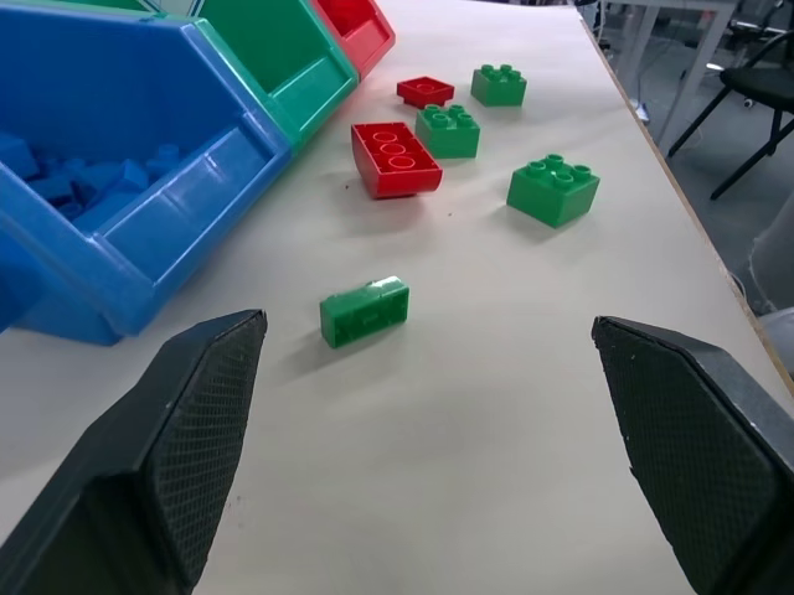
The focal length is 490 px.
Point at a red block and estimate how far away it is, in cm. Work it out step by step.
Location: (423, 92)
Opposite edges: (397, 92), (453, 92)
Apparent span = 453 - 397 = 56 px
True span ~ 4.1 cm
Depth = focal length * true span / apparent span = 490 * 4.1 / 56 = 35.9 cm
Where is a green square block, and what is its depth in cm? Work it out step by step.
Location: (370, 309)
Opposite edges: (322, 326), (408, 292)
Apparent span = sqrt((408 - 322)**2 + (326 - 292)**2) = 92 px
True span ~ 3.3 cm
Depth = focal length * true span / apparent span = 490 * 3.3 / 92 = 17.6 cm
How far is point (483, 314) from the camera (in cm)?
19.2
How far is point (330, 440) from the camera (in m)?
0.144
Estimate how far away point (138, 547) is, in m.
0.060
